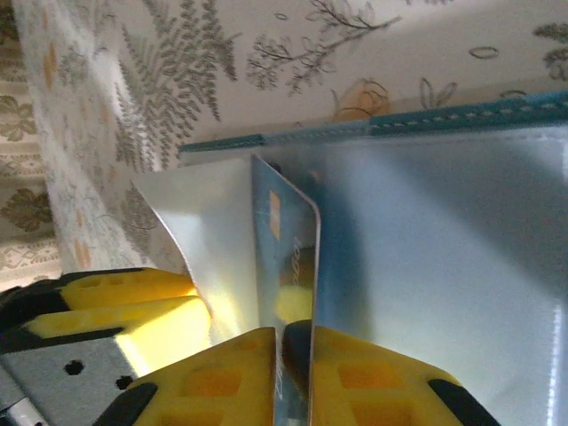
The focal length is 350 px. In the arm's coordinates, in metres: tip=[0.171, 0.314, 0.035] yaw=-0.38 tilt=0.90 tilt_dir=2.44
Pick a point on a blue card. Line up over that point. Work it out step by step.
Blue card: at (288, 257)
Going straight down, the gripper lands at: (339, 321)
Error right in the image ≈ -0.008 m
Error up in the image ≈ 0.022 m
Image right, in the arm's axes = (cos(yaw), sin(yaw)) = (cos(-0.38), sin(-0.38)) = (0.929, -0.371)
Image up, in the arm's axes = (-sin(yaw), cos(yaw)) = (0.371, 0.929)
Move = error right × image right + error up × image up = -0.008 × (0.929, -0.371) + 0.022 × (0.371, 0.929) = (0.001, 0.023) m
Goal = tip + move = (0.171, 0.314) + (0.001, 0.023) = (0.172, 0.337) m
Length of the move = √(0.001² + 0.023²) = 0.023 m
Lined up to begin with (within 0.02 m)? 0.023 ≥ 0.02, so no
